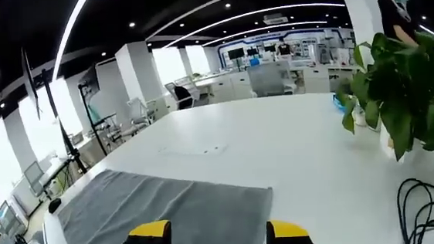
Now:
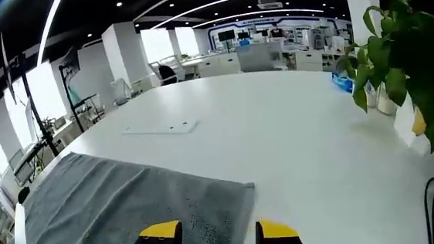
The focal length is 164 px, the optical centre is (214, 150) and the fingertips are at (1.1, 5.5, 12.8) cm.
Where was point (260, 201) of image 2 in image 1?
[276, 203]
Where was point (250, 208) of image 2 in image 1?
[269, 210]
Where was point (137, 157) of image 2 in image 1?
[179, 174]
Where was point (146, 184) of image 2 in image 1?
[196, 194]
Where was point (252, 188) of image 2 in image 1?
[270, 192]
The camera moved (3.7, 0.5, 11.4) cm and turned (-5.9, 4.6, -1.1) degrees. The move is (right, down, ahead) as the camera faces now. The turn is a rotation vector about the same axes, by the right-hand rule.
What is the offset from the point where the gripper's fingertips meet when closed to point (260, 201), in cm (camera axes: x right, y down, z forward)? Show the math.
Match in image 1: (276, 203)
Lens distortion: too large to triangulate
Estimated depth ≈ 16.9 cm
Right of the camera ≈ 5.1 cm
Down from the camera ≈ 5.6 cm
From the fingertips = (right, down, depth) - fingertips = (5.1, 5.6, 16.9) - (1.1, 5.5, 12.8) = (4.0, 0.1, 4.1) cm
Between the fingers? no
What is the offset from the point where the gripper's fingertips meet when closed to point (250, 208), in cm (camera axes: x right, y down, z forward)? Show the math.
Match in image 1: (269, 210)
Lens distortion: too large to triangulate
Estimated depth ≈ 16.5 cm
Right of the camera ≈ 3.9 cm
Down from the camera ≈ 6.2 cm
From the fingertips = (right, down, depth) - fingertips = (3.9, 6.2, 16.5) - (1.1, 5.5, 12.8) = (2.8, 0.7, 3.7) cm
Between the fingers? no
